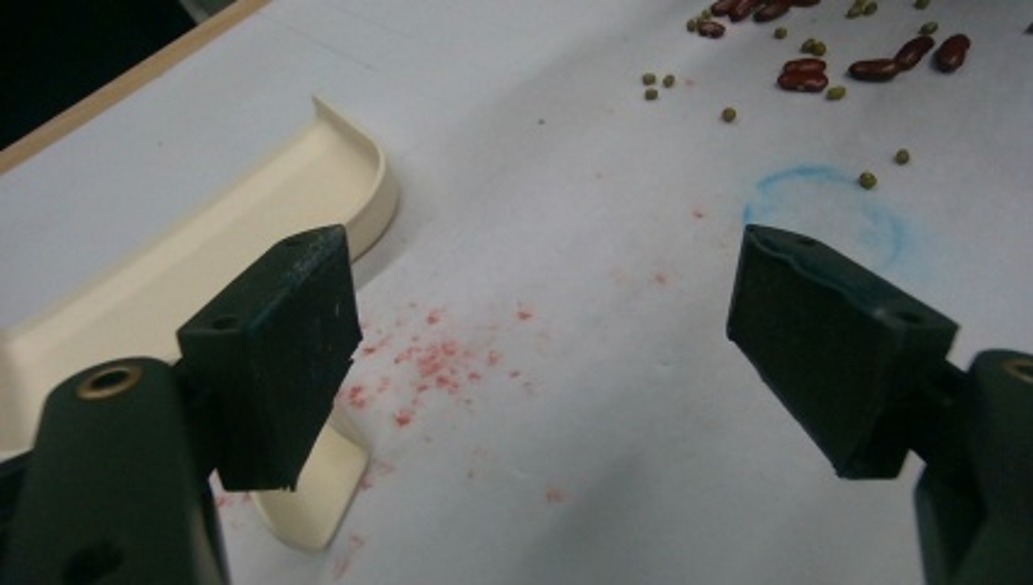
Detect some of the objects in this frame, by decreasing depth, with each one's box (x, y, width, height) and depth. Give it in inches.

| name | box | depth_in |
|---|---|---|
| cream plastic tray | [0, 98, 397, 450] | 9.5 |
| red kidney bean | [782, 58, 44, 15] | 8.0 |
| red kidney bean | [777, 71, 51, 22] | 7.8 |
| red kidney bean | [894, 37, 42, 34] | 7.6 |
| red kidney bean | [848, 58, 51, 22] | 7.5 |
| red kidney bean | [936, 34, 34, 39] | 7.3 |

